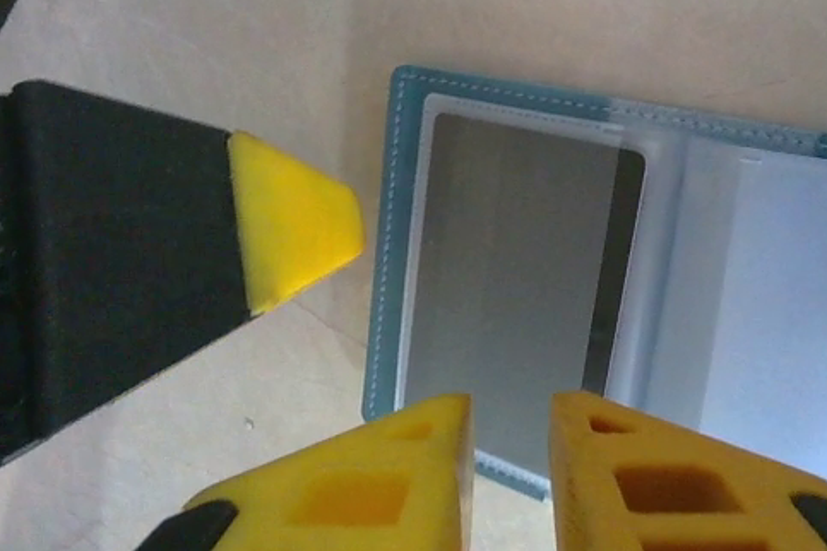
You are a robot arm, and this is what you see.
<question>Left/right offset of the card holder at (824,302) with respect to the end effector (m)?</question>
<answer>Right 0.062 meters.</answer>
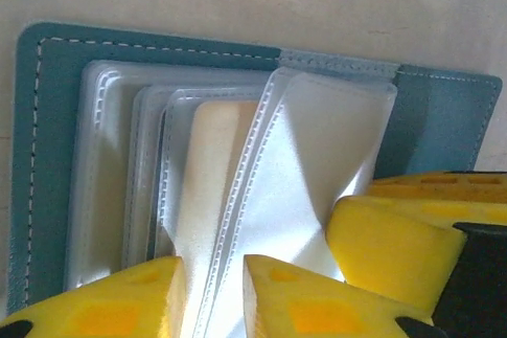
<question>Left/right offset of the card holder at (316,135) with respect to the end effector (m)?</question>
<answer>Right 0.027 meters.</answer>
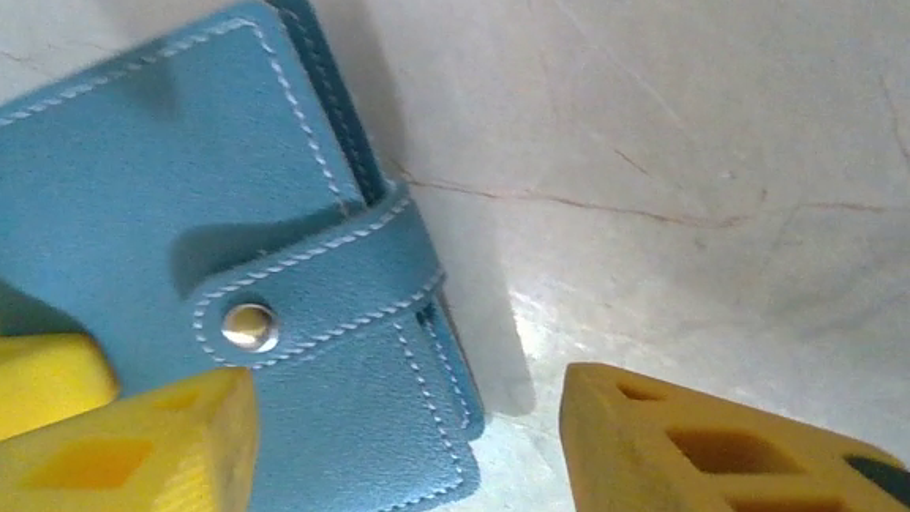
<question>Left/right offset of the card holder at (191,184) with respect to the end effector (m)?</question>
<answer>Left 0.037 meters.</answer>
